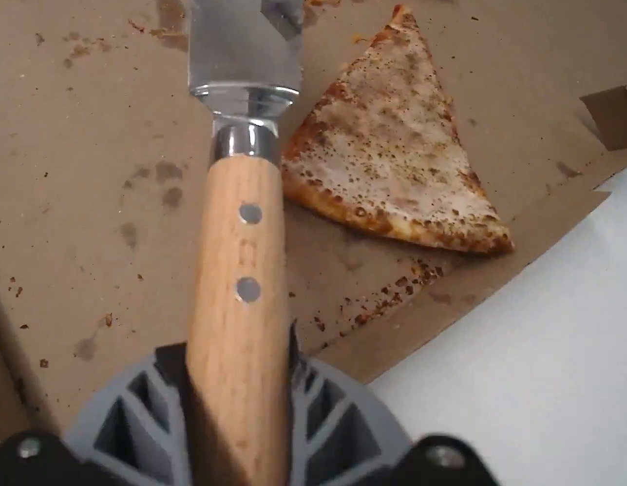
1. Tell me the distance from the camera to the spot at (x=44, y=334). (in centimetres) Just the number.
20.4
2. In terms of distance from the camera, by what margin does the pizza slice @ (x=388, y=160) exceed the spot at (x=108, y=443), in centimetres? Just the number.
19.6
3. Need depth of the spot at (x=440, y=237) from the camera. (in centimetres) Just the number.
25.0
4. Estimate, in the real 3D scene, the distance from the pizza slice @ (x=388, y=160) to the spot at (x=108, y=443). (in centimetres) Just the number.
22.8
5. Please report the distance between the lens and the spot at (x=540, y=134). (in centimetres) Just the number.
34.1
